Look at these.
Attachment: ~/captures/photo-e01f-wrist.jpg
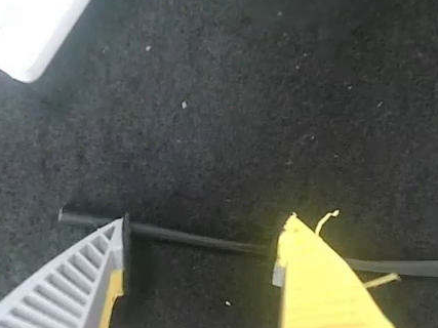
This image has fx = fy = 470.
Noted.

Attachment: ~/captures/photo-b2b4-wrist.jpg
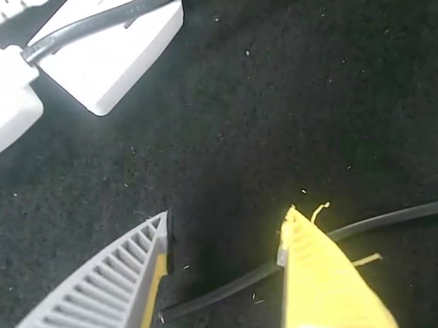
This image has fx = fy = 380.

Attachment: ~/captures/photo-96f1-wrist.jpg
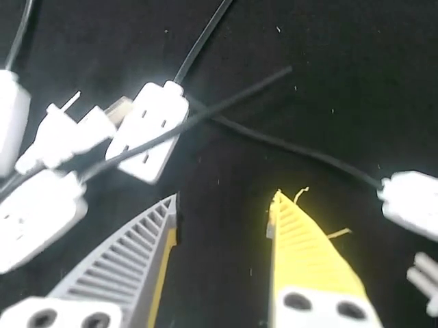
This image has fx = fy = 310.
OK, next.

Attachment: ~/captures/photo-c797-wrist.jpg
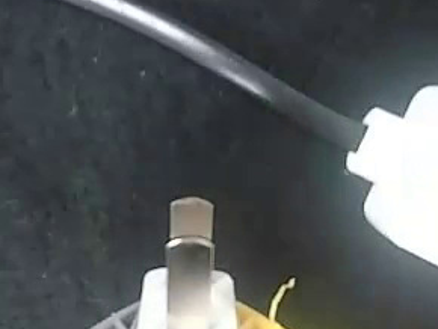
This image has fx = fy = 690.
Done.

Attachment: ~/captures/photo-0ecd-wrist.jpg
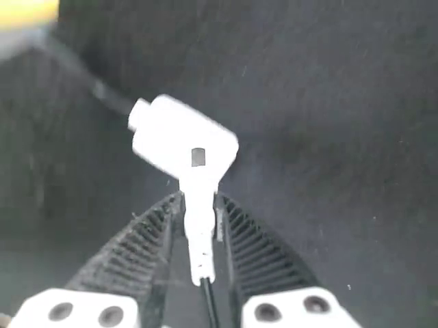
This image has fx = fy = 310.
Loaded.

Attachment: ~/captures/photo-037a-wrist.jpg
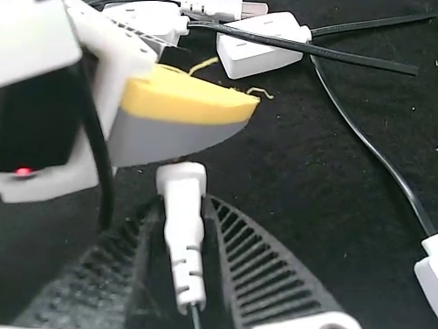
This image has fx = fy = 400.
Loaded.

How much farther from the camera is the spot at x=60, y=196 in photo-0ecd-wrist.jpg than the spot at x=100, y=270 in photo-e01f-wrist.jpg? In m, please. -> 0.085 m
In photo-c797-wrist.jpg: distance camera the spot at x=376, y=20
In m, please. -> 0.133 m
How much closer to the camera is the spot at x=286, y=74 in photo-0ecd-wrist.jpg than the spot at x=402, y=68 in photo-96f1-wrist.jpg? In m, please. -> 0.051 m
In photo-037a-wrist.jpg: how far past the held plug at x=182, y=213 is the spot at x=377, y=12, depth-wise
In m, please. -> 0.151 m
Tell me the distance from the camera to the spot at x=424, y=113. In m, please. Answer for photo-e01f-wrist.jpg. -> 0.144 m
